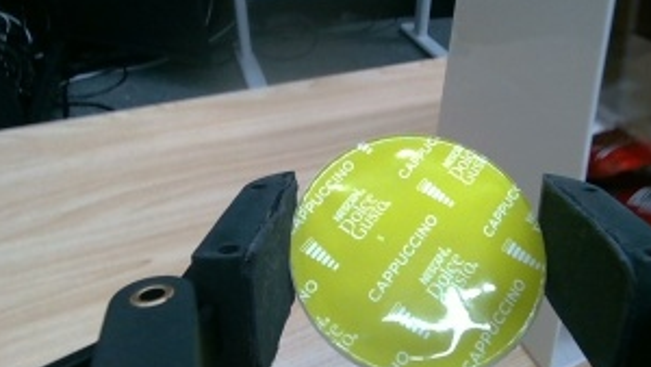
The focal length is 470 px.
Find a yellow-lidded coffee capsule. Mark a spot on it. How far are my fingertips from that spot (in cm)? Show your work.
Where the fingertips would meet: pixel (411, 214), depth ≈ 11.4 cm
Yellow-lidded coffee capsule: pixel (417, 242), depth ≈ 8.3 cm
Forward = object depth - fingertip depth = 8.3 - 11.4 = -3.1 cm
Right of the fingertips ≈ -0.1 cm
Down from the fingertips ≈ 0.3 cm
Total distance = sqrt(forward^2 + right^2 + down^2) = sqrt((-3.1)^2 + (-0.1)^2 + 0.3^2) = 3.1 cm
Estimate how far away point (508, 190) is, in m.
0.09
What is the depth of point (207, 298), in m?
0.07
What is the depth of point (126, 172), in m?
0.34
